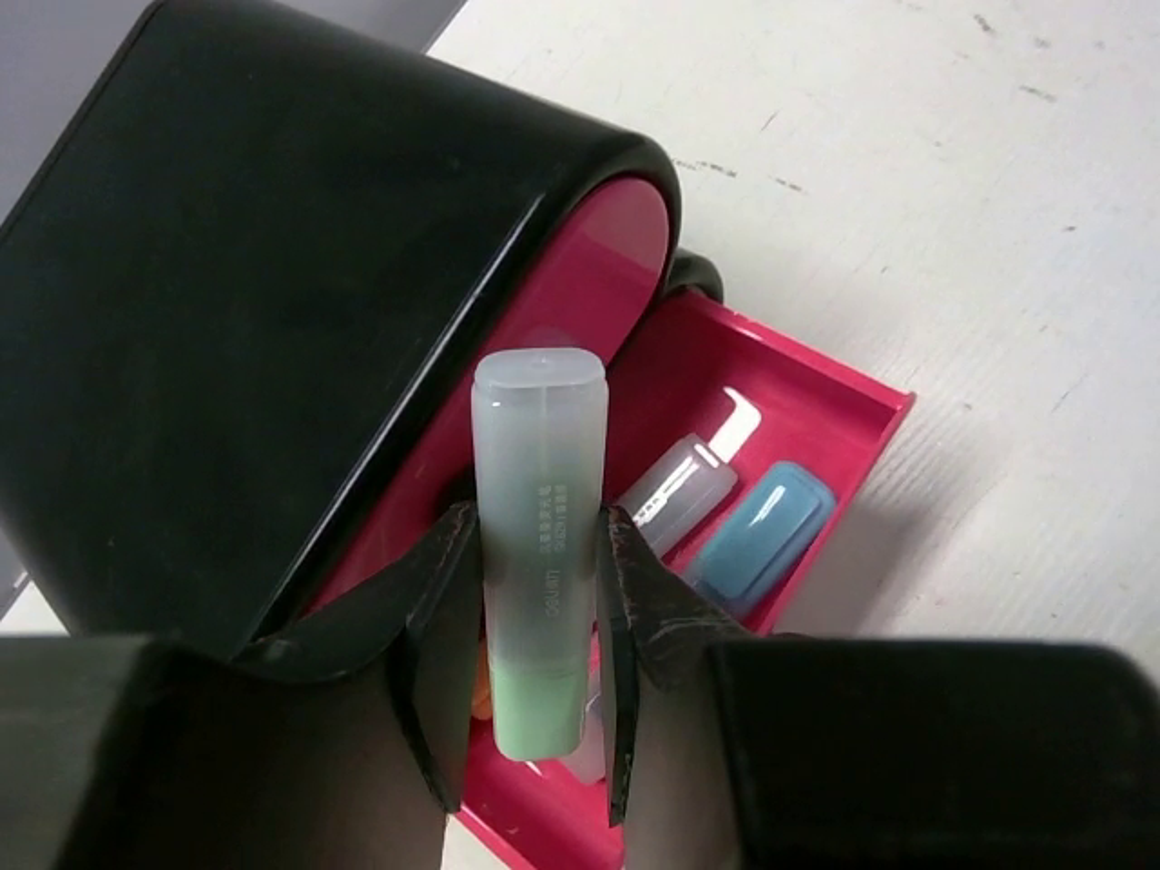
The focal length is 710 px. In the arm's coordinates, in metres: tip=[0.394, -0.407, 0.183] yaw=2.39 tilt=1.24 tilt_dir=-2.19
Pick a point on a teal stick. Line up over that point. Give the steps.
Teal stick: at (541, 452)
Spot straight below the gripper: (540, 521)
Offset right in the image ≈ 0.012 m
Offset up in the image ≈ 0.006 m
Image right, in the arm's axes = (cos(yaw), sin(yaw)) = (cos(2.39), sin(2.39)) = (-0.731, 0.683)
Image up, in the arm's axes = (-sin(yaw), cos(yaw)) = (-0.683, -0.731)
Move = offset right × image right + offset up × image up = 0.012 × (-0.731, 0.683) + 0.006 × (-0.683, -0.731) = (-0.013, 0.004) m
Goal = tip + move = (0.394, -0.407) + (-0.013, 0.004) = (0.381, -0.403) m
Distance to move = √((-0.013)² + 0.004²) = 0.014 m
Lined up before the move (within 0.02 m)? 0.014 < 0.02, so yes
